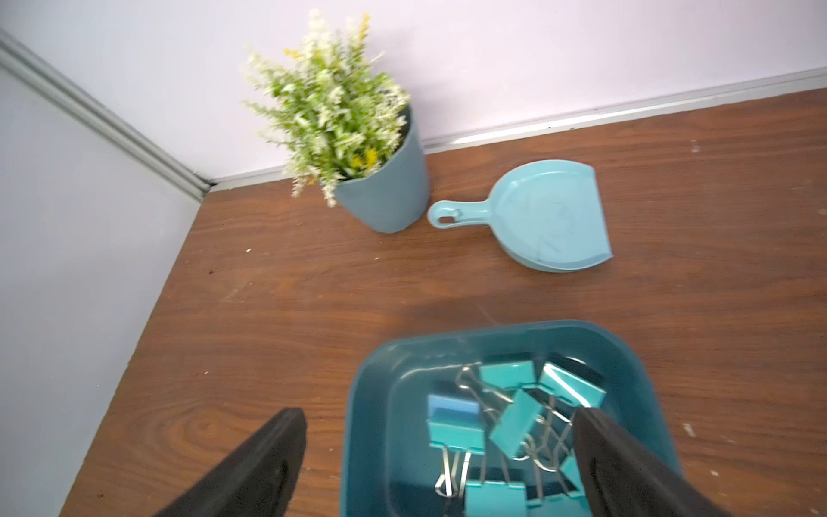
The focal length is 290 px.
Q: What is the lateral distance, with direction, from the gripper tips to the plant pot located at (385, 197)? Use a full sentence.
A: The lateral shift required before the jaws line up with the plant pot located at (385, 197) is 0.045 m to the left.
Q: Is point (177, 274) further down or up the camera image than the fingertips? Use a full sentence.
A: Point (177, 274) is further up in the camera image.
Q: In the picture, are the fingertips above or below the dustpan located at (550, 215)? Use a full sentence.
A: The fingertips appear below the dustpan located at (550, 215) in the picture.
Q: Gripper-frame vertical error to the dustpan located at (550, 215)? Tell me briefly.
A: It's 0.029 m down in the gripper's frame.
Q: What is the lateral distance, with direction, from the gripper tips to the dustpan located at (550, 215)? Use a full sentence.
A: The lateral shift required before the jaws line up with the dustpan located at (550, 215) is 0.159 m to the right.
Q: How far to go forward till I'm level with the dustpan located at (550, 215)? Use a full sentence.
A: For the fingertips to be even with the dustpan located at (550, 215), the arm must advance 0.288 m.
